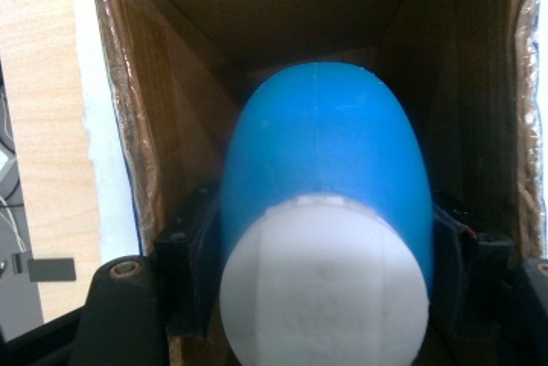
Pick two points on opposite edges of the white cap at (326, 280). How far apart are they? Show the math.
True size ≈ 3.8 cm
Edge pixels: (223, 280), (423, 280)
Apparent size = 423 - 223 = 200 px
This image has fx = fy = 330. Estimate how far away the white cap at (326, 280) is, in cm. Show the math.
Distance from the camera = focal length * true size / apparent size = 330 * 3.8 / 200 = 6.3 cm
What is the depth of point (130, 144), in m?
0.085
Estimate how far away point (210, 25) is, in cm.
12.0
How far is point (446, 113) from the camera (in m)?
0.093
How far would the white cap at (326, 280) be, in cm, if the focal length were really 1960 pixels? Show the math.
Distance from the camera = focal length * true size / apparent size = 1960 * 3.8 / 200 = 37.2 cm
